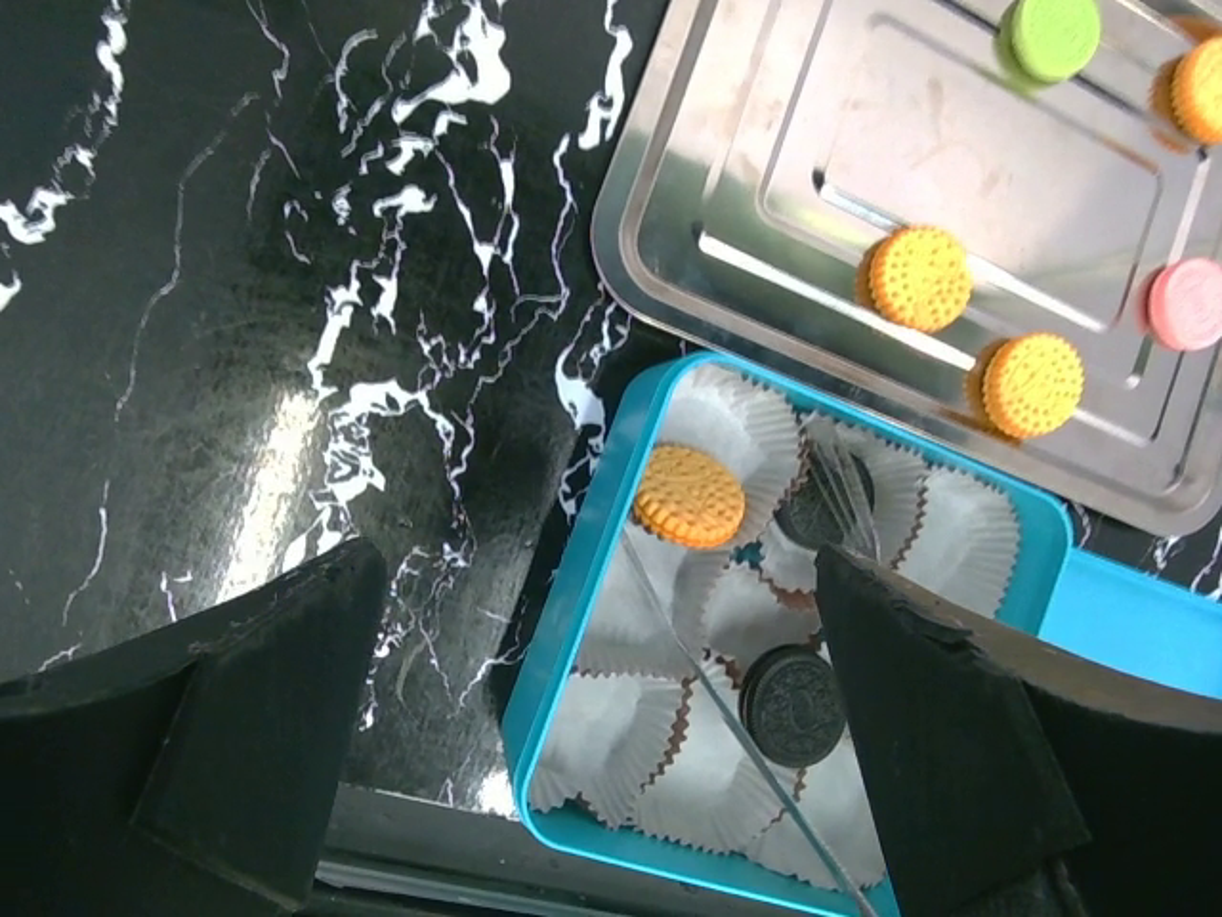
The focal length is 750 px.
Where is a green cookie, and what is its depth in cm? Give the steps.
Location: (1051, 31)
Endpoints: (999, 42), (1098, 42)
Size in the image = 1098 - 999 = 99 px
Actual size ~ 4.6 cm
Depth = focal length * actual size / size in the image = 750 * 4.6 / 99 = 34.8 cm
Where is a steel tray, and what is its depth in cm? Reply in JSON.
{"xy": [764, 134], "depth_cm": 32.1}
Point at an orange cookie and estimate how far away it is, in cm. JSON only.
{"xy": [688, 493], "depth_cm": 29.0}
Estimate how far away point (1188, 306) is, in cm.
36.8
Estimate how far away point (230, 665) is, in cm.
8.7
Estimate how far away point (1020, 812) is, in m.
0.079
